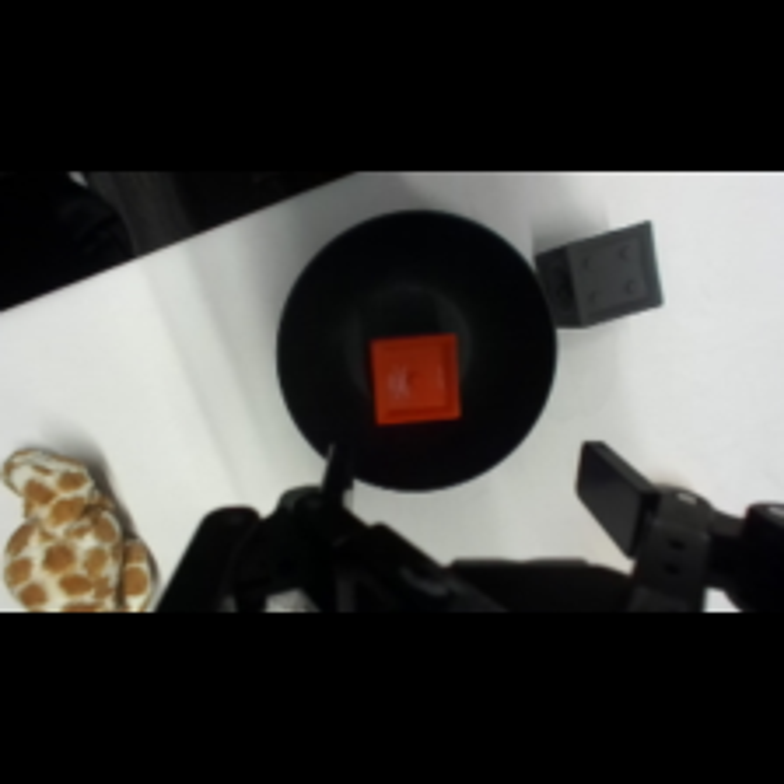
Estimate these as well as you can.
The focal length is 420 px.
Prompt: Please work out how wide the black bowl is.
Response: 176 mm

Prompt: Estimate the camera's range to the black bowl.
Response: 317 mm

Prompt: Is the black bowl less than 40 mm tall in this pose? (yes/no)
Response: no

